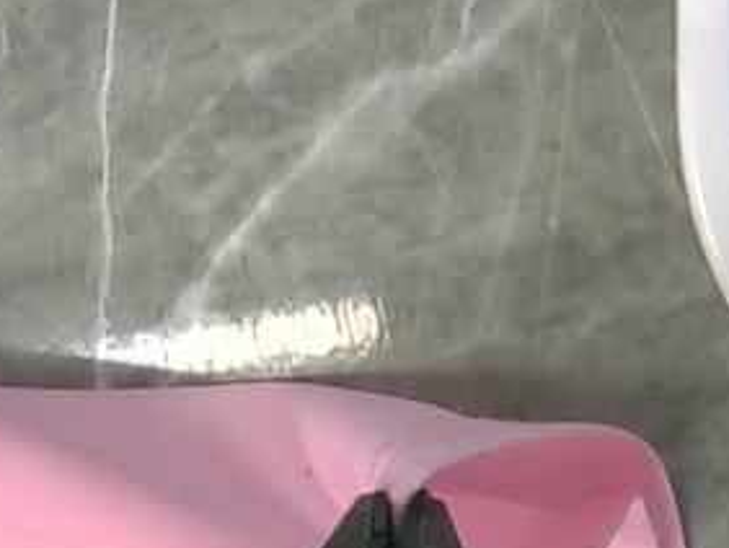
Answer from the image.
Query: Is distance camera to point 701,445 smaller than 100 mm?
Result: no
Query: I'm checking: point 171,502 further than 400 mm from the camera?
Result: no
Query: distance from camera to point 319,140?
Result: about 270 mm
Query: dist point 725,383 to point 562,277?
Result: about 48 mm
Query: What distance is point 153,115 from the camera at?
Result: about 282 mm
